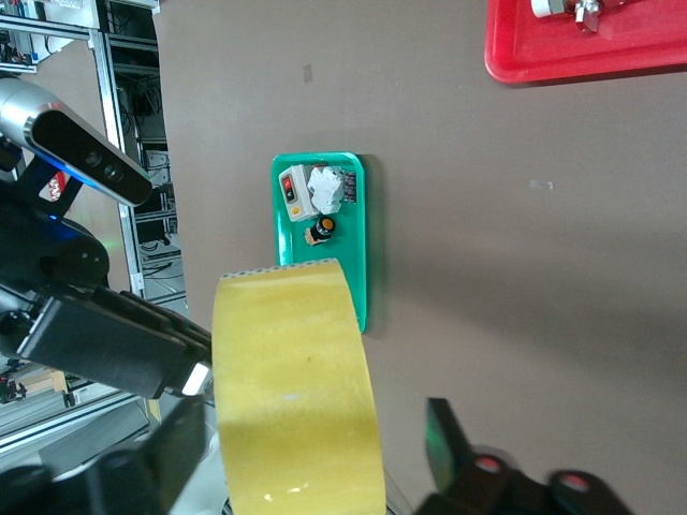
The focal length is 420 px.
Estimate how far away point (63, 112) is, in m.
0.20
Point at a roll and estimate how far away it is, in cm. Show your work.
Pixel: (291, 376)
Edge pixels: (216, 407), (371, 385)
Size in pixels = √((371 − 216)² + (407 − 385)²) = 157 px
Actual size ≈ 5.5 cm
Distance = focal length × actual size ÷ size in pixels = 420 × 5.5 ÷ 157 = 14.7 cm
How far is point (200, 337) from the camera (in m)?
0.29
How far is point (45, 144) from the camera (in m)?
0.20
